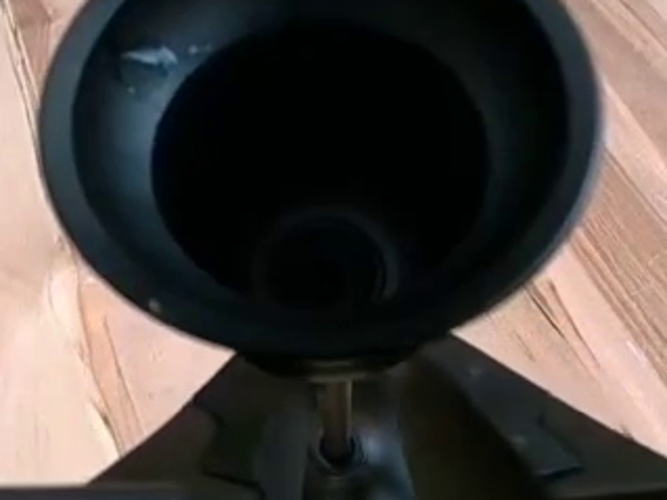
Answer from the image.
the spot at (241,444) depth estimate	6.4 centimetres.
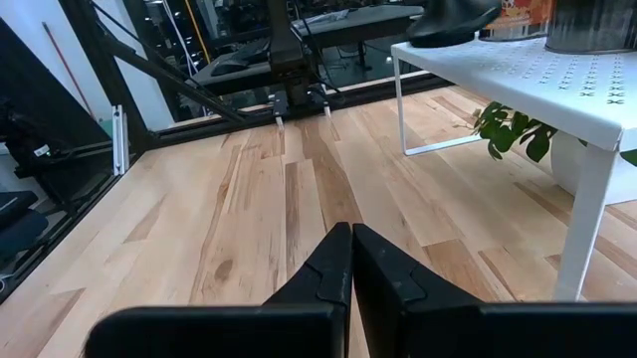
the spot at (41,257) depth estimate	41.9 centimetres.
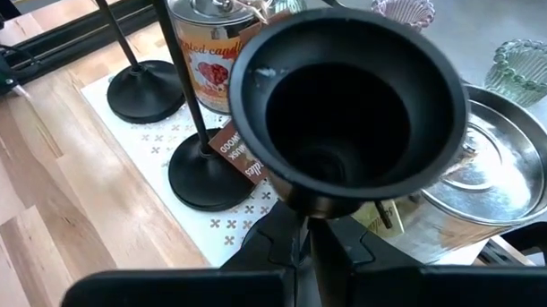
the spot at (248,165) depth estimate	18.9 centimetres.
